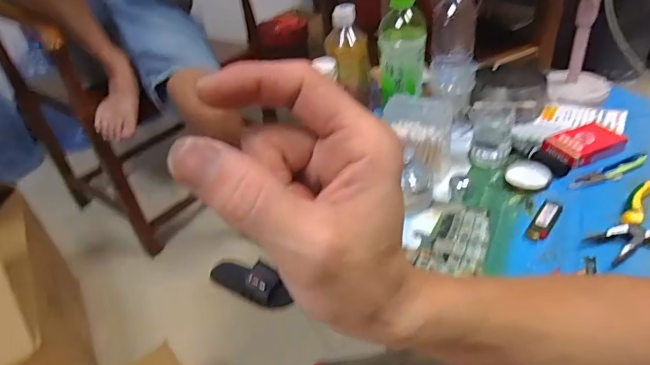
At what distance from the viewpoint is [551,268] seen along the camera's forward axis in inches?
17.49

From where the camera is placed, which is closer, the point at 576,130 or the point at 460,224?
the point at 460,224

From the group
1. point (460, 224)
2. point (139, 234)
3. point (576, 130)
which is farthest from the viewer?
point (139, 234)

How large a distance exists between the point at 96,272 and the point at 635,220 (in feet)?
4.09

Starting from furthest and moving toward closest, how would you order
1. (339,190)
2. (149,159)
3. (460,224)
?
(149,159) > (460,224) > (339,190)

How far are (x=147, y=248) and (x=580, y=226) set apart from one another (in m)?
1.07

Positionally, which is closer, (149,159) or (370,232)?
(370,232)

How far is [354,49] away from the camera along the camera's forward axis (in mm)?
640

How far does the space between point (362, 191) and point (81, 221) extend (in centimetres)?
135.6

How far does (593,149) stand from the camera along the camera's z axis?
563mm

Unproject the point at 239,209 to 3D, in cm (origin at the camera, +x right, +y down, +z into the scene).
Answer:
(-2.9, 0.9, 14.7)

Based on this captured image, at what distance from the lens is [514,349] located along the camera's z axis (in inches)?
9.04

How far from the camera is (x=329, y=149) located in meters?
0.18

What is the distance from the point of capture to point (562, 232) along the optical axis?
18.79 inches

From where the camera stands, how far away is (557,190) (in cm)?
53.1

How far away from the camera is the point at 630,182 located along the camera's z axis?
54.0 cm

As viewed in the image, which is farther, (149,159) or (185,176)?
(149,159)

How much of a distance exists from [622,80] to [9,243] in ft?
6.83

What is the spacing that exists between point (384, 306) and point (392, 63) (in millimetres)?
494

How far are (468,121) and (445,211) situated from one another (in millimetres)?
211

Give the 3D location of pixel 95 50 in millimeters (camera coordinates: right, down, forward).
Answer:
(-477, -275, 893)

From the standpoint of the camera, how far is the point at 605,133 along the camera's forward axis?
22.84 inches

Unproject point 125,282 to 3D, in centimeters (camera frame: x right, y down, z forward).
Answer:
(-56.3, 28.1, 121.3)
